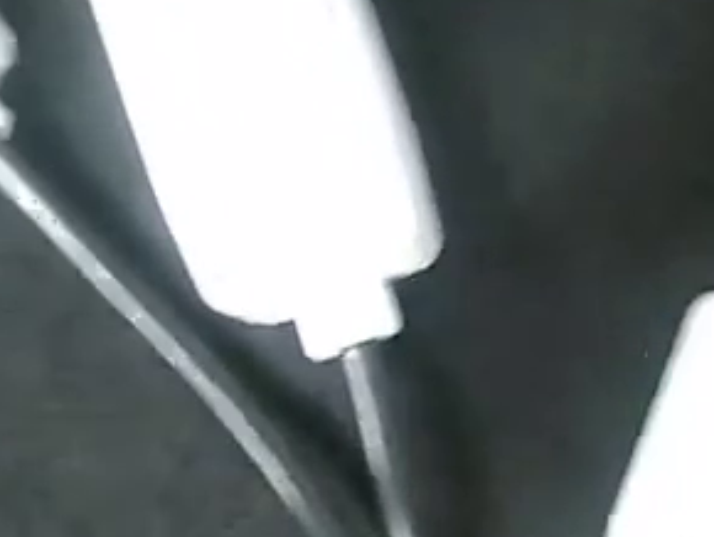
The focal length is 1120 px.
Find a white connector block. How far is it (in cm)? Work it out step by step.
Pixel: (247, 48)
Edges: (131, 119), (372, 18)
Size in the image = √((372 - 131)² + (119 - 18)²) = 261 px
Physical size ≈ 3.1 cm
Distance from the camera = focal length × physical size / size in the image = 1120 × 3.1 / 261 = 13.3 cm
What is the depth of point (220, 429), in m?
0.158
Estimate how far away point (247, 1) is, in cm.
12.8
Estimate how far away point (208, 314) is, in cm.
15.8
